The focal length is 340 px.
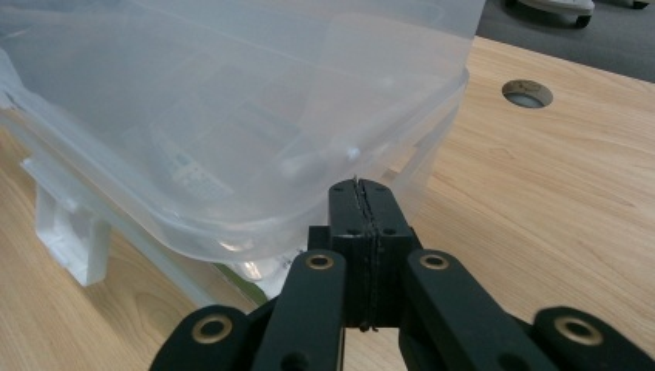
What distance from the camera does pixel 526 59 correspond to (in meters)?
0.40

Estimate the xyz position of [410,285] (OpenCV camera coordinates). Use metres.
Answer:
(0.017, 0.021, 0.070)

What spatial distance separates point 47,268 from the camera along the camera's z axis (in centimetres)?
26.1

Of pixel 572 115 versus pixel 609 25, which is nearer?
pixel 572 115

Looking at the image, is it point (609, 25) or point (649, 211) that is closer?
point (649, 211)

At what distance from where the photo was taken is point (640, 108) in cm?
33.1

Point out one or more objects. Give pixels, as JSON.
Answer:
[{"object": "lid", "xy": [232, 116]}]

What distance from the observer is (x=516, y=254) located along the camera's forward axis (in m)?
0.24

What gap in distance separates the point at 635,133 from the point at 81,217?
0.44 m

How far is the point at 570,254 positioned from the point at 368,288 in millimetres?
229

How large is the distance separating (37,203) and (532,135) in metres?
0.40

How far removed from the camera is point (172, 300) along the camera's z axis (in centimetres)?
23.8

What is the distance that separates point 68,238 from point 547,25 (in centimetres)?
194.3

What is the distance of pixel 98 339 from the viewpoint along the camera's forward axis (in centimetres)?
22.4

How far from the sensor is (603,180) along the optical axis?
27.9 centimetres

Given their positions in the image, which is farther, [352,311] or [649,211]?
[649,211]

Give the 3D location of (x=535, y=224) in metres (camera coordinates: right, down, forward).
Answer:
(0.160, 0.031, 0.257)

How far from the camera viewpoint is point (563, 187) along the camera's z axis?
0.28 metres
